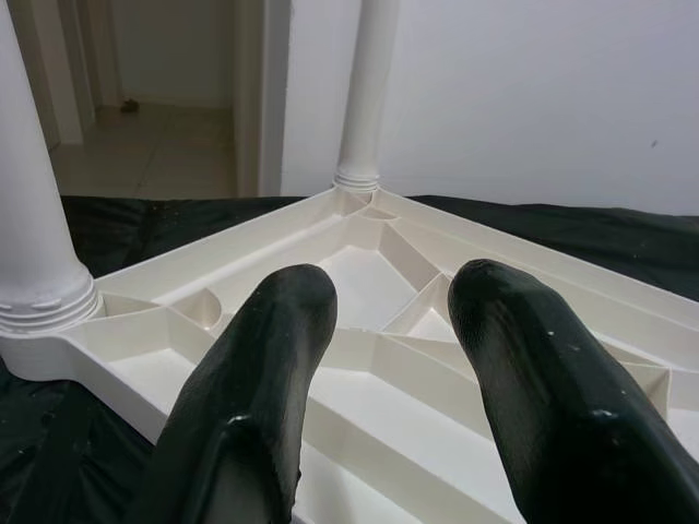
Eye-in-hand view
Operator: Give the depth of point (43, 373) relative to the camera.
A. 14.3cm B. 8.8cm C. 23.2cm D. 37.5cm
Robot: C. 23.2cm
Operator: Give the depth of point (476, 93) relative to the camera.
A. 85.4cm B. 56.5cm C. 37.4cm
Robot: B. 56.5cm
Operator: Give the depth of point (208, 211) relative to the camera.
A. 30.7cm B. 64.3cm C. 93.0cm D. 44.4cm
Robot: D. 44.4cm
